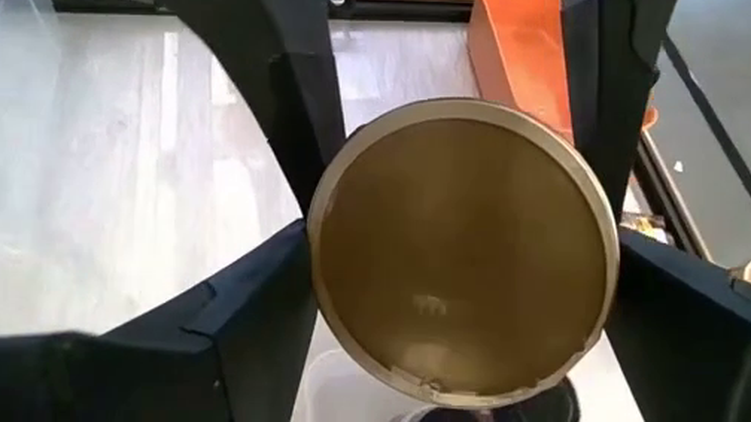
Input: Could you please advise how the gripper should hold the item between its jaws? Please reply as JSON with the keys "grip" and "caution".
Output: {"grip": "hold it by opposite sides of the rim", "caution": "squeeze gently and keep it steady so it does not slip"}
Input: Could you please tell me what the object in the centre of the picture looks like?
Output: It is a round, brownish disc with a paler tan rim, like a lid or cap.
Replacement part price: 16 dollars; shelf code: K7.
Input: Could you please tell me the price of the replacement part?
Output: 16 dollars
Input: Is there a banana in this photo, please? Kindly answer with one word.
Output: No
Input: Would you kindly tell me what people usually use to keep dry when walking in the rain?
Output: An umbrella or raincoat
